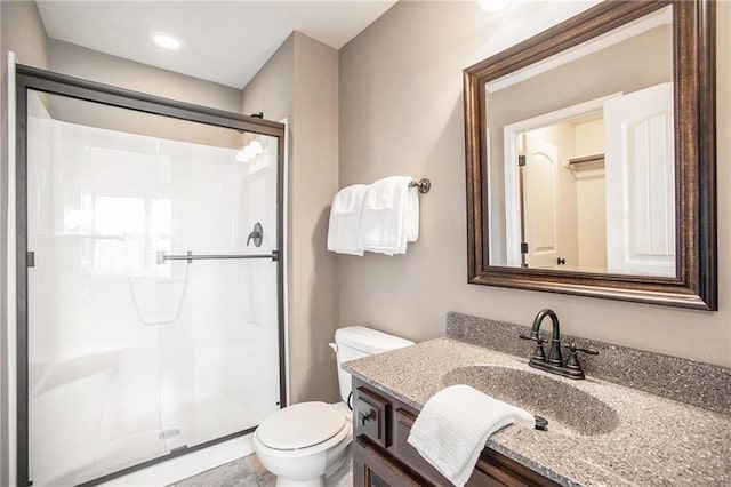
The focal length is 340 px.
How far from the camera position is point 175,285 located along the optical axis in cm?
191

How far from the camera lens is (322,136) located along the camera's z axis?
2170 mm

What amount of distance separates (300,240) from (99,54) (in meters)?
1.91

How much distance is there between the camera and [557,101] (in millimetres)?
1172

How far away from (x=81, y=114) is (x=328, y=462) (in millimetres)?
1971

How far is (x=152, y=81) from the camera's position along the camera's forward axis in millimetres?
2512

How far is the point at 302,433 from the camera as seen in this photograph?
1.46 m

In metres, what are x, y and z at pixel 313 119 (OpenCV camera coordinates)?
(-0.32, -0.77, 2.13)

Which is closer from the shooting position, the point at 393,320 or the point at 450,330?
the point at 450,330

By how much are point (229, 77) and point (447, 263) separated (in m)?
2.29

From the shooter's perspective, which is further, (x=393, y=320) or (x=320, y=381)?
(x=320, y=381)

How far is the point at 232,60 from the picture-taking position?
2.39 m

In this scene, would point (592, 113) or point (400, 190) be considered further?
point (400, 190)

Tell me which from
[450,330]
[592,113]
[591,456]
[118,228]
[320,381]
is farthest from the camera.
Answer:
[320,381]

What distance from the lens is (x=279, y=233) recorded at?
2.15 metres

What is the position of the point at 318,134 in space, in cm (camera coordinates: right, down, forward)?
(-30, -69, 215)

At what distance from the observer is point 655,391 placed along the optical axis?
3.00ft

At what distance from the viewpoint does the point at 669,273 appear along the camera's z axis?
2.99ft

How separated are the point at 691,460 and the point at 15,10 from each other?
9.06 ft

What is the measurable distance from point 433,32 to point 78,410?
2.45 metres

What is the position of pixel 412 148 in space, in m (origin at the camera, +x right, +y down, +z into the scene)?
(0.23, -0.47, 1.67)

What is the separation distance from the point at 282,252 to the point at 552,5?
175 cm

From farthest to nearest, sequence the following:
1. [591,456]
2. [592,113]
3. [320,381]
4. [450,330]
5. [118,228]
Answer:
[320,381]
[118,228]
[450,330]
[592,113]
[591,456]
